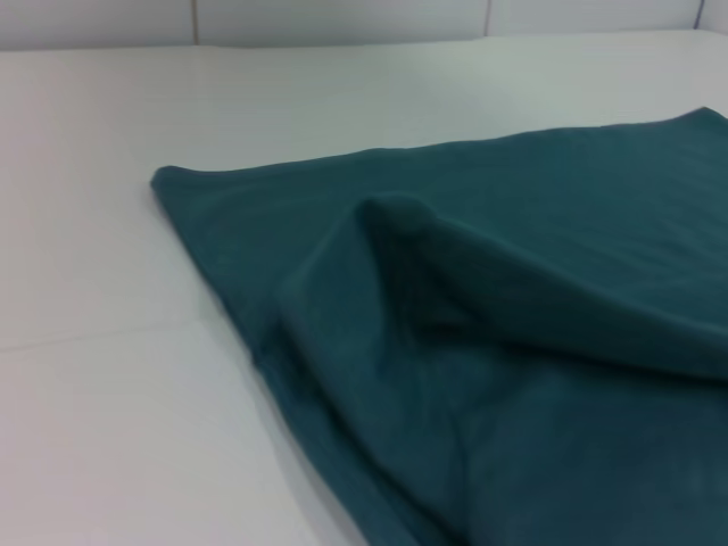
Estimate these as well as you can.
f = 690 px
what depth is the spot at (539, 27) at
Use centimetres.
Estimated at 99.5 centimetres.
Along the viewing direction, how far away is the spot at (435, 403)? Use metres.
Depth: 0.299 metres.
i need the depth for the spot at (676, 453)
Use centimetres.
Around 28.5 centimetres.
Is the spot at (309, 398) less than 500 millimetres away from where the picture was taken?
yes
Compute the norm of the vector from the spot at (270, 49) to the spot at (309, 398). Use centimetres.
~65.6 centimetres
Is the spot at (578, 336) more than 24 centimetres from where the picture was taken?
yes
